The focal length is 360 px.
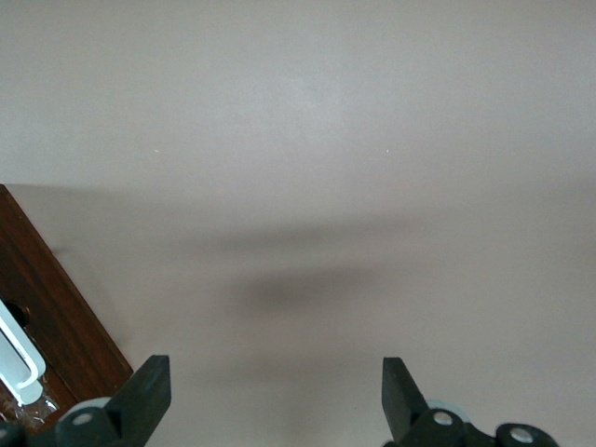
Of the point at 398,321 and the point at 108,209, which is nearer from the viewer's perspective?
the point at 108,209

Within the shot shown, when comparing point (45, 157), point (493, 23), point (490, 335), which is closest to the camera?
point (493, 23)

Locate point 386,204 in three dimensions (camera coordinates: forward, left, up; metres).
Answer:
(0.537, -0.128, 0.036)

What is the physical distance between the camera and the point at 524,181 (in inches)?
20.76

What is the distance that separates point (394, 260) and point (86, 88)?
51.0cm

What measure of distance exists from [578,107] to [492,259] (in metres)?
0.242

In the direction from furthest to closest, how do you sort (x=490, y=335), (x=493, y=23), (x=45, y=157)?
(x=490, y=335)
(x=45, y=157)
(x=493, y=23)

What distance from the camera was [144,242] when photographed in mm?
553

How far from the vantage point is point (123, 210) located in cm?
54.2

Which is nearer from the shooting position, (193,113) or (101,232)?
(193,113)

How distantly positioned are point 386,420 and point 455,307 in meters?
0.235

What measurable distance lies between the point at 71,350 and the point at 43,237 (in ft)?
0.592

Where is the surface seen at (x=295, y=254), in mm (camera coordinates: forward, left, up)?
(557, 8, -40)

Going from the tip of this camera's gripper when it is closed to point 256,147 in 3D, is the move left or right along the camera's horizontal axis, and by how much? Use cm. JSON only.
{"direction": "left", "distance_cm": 5.1}

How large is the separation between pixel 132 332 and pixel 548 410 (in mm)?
716

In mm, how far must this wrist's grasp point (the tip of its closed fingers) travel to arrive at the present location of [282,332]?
441

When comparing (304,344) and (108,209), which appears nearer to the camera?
(108,209)

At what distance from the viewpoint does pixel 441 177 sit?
52.7cm

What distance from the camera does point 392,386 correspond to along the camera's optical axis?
133mm

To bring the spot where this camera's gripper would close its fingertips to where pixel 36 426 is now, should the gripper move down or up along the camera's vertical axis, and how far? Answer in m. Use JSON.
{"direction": "down", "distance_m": 0.178}

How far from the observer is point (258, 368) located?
60.4cm

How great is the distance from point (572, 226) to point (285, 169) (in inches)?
17.37

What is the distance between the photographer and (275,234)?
0.549 meters

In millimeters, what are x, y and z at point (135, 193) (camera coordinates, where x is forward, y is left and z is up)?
(535, 246, 52)

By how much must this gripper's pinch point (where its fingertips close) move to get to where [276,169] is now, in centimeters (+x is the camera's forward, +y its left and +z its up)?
(36.3, 2.4, 13.8)

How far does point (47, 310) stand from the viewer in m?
0.494

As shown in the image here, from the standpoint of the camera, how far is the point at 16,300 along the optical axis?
17.98 inches
